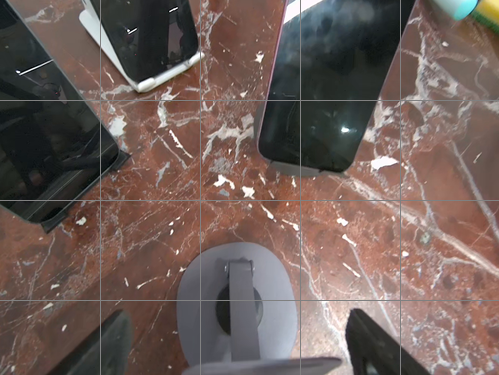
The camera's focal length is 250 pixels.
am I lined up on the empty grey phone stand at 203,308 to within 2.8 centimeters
Nope.

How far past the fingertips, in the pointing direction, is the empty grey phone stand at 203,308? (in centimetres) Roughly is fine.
Approx. 6 centimeters.

